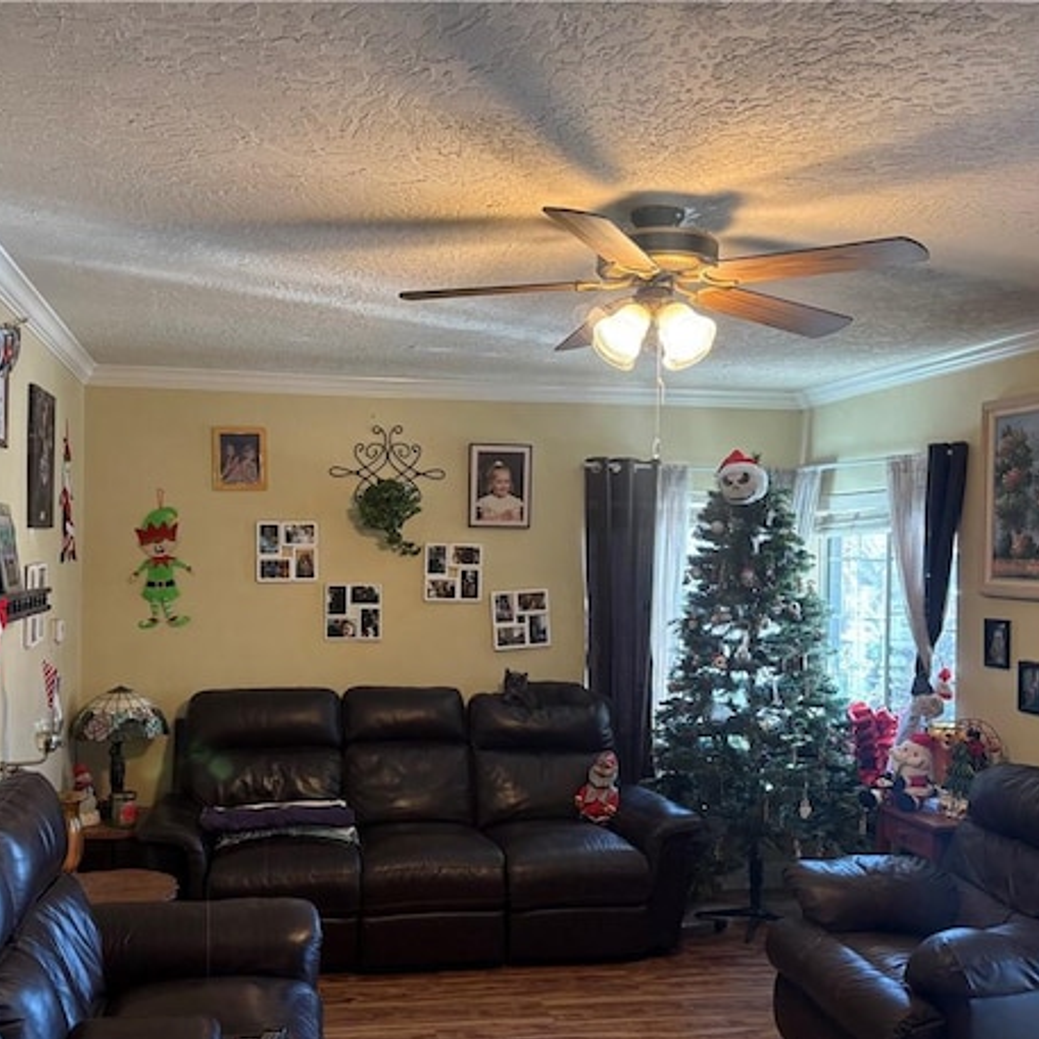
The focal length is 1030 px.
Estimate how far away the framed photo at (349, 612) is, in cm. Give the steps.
Edge pixels: (324, 612), (381, 612)
Actual span ≈ 30.4 cm
Span in pixels = 381 − 324 = 57 px
Distance = focal length × actual span / span in pixels = 1030 × 30.4 / 57 = 549.3 cm
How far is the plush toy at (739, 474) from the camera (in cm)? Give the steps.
Edge pixels: (741, 449), (741, 506)
Actual span ≈ 25.7 cm
Span in pixels = 506 − 449 = 57 px
Distance = focal length × actual span / span in pixels = 1030 × 25.7 / 57 = 464.4 cm
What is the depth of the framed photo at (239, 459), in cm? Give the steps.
Edge pixels: (239, 427), (239, 491)
Actual span ≈ 33.2 cm
Span in pixels = 491 − 427 = 64 px
Distance = focal length × actual span / span in pixels = 1030 × 33.2 / 64 = 534.3 cm
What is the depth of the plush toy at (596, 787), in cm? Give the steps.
Edge pixels: (602, 751), (604, 823)
Actual span ≈ 33.9 cm
Span in pixels = √((604 − 602)² + (823 − 751)²) = 72 px
Distance = focal length × actual span / span in pixels = 1030 × 33.9 / 72 = 485.0 cm
